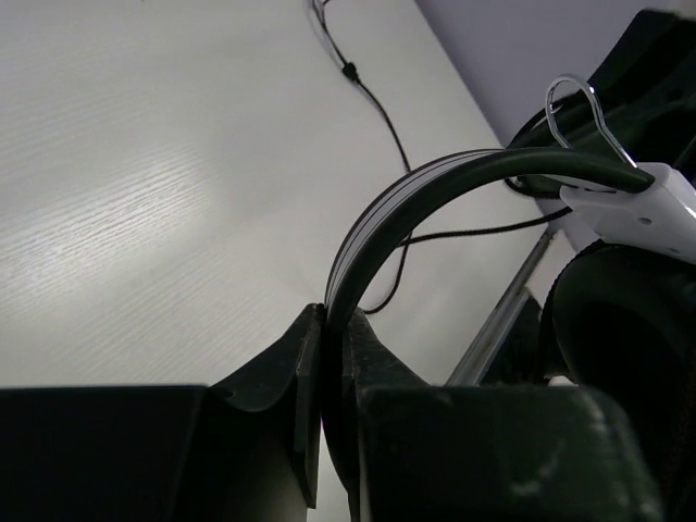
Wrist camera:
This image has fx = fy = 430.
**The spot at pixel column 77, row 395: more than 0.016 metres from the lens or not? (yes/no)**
Yes.

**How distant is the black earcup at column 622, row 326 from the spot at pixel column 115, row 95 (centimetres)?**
About 40 centimetres.

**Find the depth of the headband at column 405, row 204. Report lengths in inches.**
About 5 inches.

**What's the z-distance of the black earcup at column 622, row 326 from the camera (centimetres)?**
About 16 centimetres.

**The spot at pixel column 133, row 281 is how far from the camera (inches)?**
About 13 inches.

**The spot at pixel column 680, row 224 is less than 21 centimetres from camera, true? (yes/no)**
Yes.

